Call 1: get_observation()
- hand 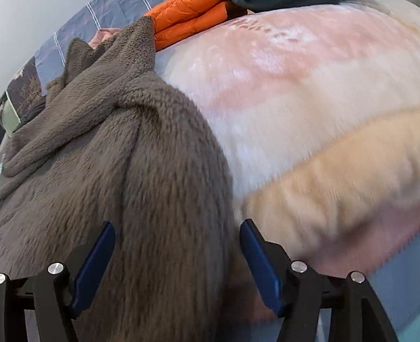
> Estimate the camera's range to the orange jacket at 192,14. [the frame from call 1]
34.0 cm.
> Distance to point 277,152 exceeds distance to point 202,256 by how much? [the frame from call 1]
3.4 cm.
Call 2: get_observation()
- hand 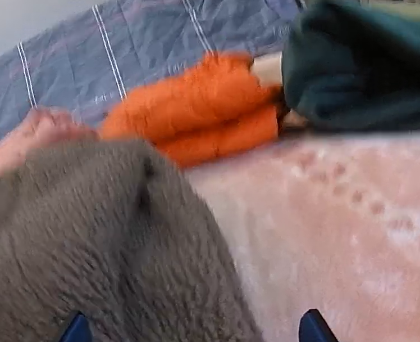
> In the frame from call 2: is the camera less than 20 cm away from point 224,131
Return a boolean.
False
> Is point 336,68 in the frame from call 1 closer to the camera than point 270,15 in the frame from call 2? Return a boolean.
True
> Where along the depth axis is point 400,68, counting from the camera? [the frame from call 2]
29.4 cm.
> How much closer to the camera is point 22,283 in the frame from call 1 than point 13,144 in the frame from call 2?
38.4 cm.
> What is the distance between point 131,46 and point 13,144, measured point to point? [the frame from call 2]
75.8 cm.
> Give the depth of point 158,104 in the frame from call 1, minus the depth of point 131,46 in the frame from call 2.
-92.1 cm.
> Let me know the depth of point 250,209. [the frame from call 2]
28.3 cm.
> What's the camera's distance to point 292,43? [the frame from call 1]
20.2 cm.
